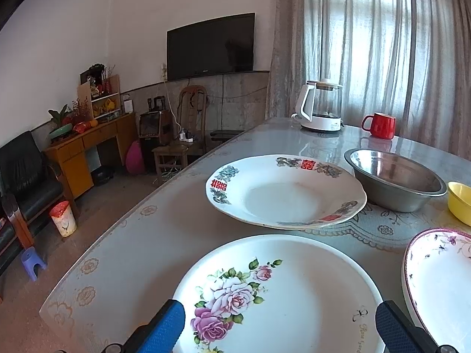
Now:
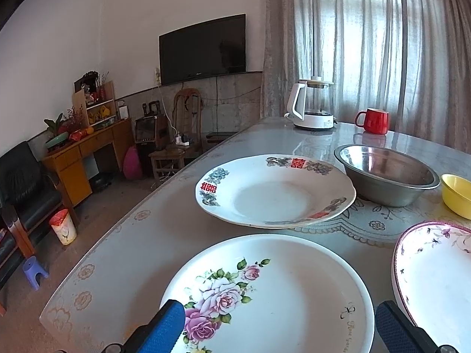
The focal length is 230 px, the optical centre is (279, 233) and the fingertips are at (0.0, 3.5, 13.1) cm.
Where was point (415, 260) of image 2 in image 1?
[423, 265]
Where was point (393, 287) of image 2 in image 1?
[404, 292]
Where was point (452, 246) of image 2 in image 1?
[457, 253]
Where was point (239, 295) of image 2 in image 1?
[251, 296]
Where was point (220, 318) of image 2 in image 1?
[232, 318]
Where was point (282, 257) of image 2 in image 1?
[295, 259]
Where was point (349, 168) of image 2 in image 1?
[359, 172]
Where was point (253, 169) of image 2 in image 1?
[263, 169]
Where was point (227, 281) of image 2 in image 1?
[238, 280]
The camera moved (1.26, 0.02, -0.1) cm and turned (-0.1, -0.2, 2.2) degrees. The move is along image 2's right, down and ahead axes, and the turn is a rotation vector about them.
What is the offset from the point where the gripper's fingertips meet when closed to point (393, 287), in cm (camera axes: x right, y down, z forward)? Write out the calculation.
In image 1: (404, 292)
Lens distortion: too large to triangulate
Depth ~ 16.2 cm
Right of the camera ~ 9.0 cm
Down from the camera ~ 4.3 cm
Offset = (right, down, depth) - fingertips = (9.0, 4.3, 16.2) - (0.0, 3.5, 13.1) = (9.0, 0.8, 3.1) cm
Between the fingers? no
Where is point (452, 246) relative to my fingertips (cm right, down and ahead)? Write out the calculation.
In image 1: (457, 253)
Lens distortion: too large to triangulate
Depth ~ 22.4 cm
Right of the camera ~ 21.3 cm
Down from the camera ~ 1.6 cm
Offset = (right, down, depth) - fingertips = (21.3, 1.6, 22.4) - (0.0, 3.5, 13.1) = (21.3, -1.9, 9.3) cm
Between the fingers? no
